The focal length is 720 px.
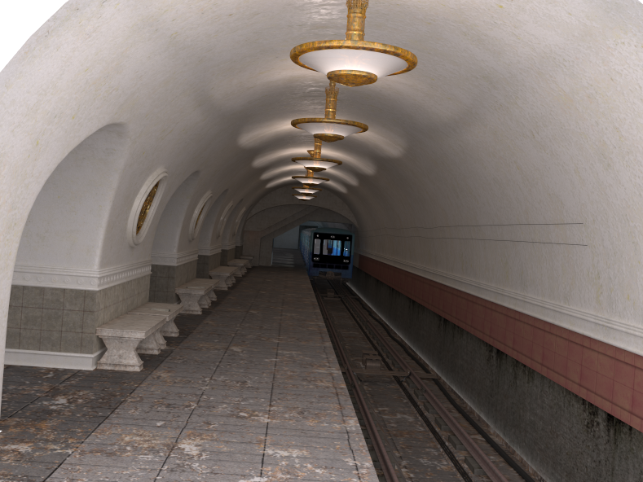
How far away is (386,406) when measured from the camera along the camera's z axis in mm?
12953

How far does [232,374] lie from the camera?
918 centimetres

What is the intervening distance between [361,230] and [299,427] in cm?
2576

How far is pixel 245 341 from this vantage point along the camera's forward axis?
11.9 meters

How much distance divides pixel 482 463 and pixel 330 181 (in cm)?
1978

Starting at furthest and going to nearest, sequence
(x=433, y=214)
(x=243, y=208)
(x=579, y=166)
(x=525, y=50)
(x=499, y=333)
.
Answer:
(x=243, y=208) > (x=433, y=214) > (x=499, y=333) > (x=579, y=166) > (x=525, y=50)

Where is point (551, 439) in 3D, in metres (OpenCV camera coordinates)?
(2.82, 2.44, 8.98)

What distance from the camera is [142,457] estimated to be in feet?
18.7

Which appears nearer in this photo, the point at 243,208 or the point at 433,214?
the point at 433,214

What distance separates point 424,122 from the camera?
1085 cm

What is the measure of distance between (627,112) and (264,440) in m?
4.11

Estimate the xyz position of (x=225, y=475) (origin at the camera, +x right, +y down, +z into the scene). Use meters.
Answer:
(-0.72, 1.77, 5.45)

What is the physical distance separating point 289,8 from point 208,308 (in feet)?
33.5

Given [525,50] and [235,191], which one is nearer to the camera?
[525,50]

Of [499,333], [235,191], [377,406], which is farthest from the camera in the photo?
[235,191]

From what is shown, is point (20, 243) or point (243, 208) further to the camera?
point (243, 208)

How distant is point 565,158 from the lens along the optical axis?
294 inches

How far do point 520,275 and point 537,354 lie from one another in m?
1.27

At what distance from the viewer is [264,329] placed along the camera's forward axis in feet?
44.1

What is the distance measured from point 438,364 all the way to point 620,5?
464 inches

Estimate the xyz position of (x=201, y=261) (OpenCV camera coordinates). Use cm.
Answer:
(-345, 60, 2077)

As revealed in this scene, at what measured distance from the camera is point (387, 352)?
59.6 feet

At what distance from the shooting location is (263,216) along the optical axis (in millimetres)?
34245
